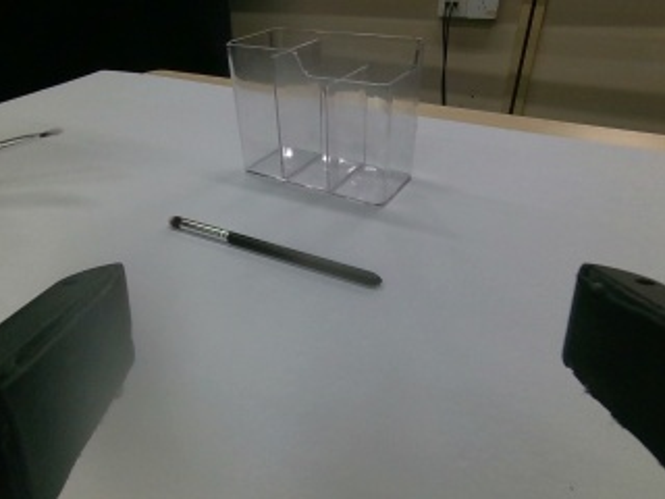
depth of the spot at pixel (192,433)
In inches, please. Answer in JSON.

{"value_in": 7.1}

whats closer to the camera the spot at pixel (410,134) or the spot at pixel (483,470)
Answer in JSON.

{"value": "spot at pixel (483,470)"}

Which has the larger depth value, the spot at pixel (541,468) or the spot at pixel (65,416)? Answer in JSON.

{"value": "spot at pixel (541,468)"}

What's the distance to the spot at pixel (470,427) from the camera position in inches? Answer in JSON.

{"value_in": 7.2}

Depth estimate for the spot at pixel (267,450), please. In inches, please. Answer in JSON.

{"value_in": 6.9}

Measure the spot at pixel (65,416) to the spot at pixel (470,427), straight line. In inches, please. Answer in JSON.

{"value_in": 6.2}

